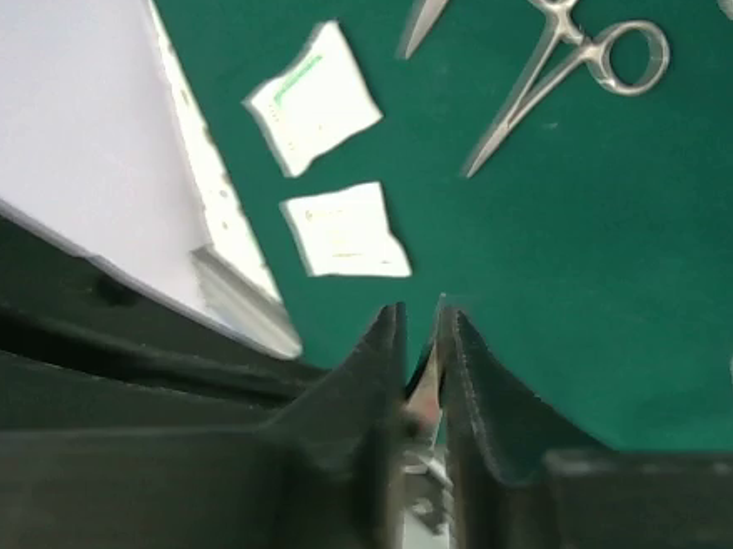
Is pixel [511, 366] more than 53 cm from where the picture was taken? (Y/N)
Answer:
N
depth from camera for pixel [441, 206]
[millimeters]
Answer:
Depth: 347 mm.
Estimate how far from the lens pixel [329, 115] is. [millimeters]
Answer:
390 mm from the camera.
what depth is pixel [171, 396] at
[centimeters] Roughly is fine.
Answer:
14 cm, roughly.
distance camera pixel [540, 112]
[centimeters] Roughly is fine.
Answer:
About 26 cm from the camera.
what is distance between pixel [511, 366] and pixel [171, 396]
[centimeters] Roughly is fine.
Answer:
It's about 25 cm.
